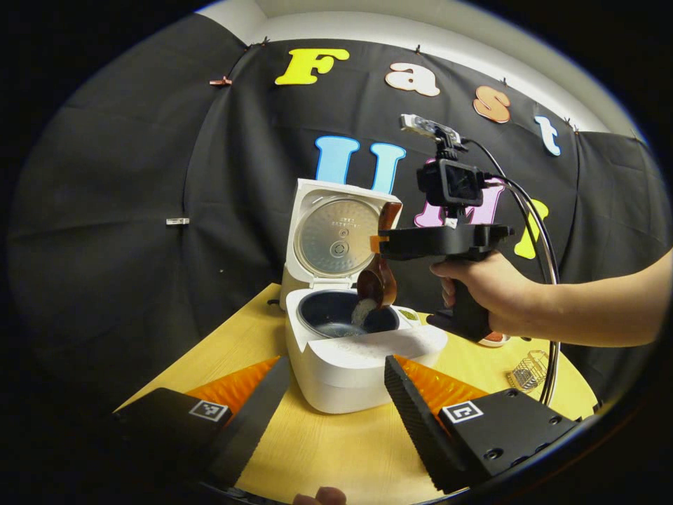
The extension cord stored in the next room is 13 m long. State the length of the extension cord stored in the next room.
13 m
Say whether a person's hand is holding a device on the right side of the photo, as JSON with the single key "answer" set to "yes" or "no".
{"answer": "yes"}
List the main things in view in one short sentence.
A white rice cooker, a brown scoop, a hand-held gripper with a camera, a wire basket, a wooden table and colourful letters on a black curtain are in view.
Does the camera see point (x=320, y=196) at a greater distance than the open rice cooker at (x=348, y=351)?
Yes
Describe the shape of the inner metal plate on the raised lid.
Round, like a disc
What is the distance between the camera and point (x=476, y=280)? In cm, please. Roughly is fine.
18 cm
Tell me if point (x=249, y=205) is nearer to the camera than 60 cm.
No
